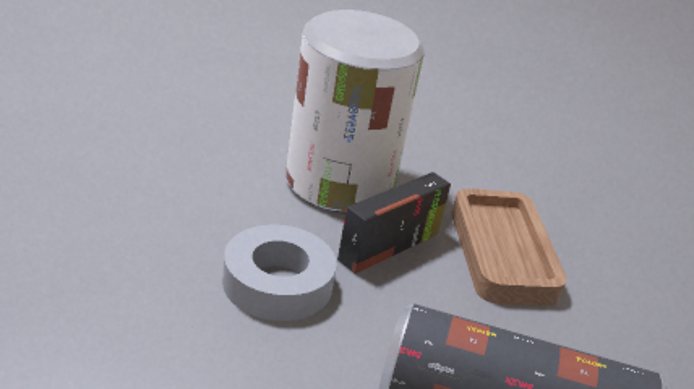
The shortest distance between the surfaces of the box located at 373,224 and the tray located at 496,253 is 1.4 cm.
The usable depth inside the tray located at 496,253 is 0.8 cm.
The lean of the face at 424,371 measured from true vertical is 34 degrees.
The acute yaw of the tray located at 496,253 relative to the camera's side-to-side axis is 84 degrees.
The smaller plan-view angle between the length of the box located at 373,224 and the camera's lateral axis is 42 degrees.
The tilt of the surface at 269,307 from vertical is 0 degrees.
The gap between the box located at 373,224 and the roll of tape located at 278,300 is 1.2 cm.
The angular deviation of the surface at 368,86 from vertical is 0 degrees.
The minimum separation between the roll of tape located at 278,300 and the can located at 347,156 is 4.8 cm.
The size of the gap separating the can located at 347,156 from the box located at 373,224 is 2.4 cm.
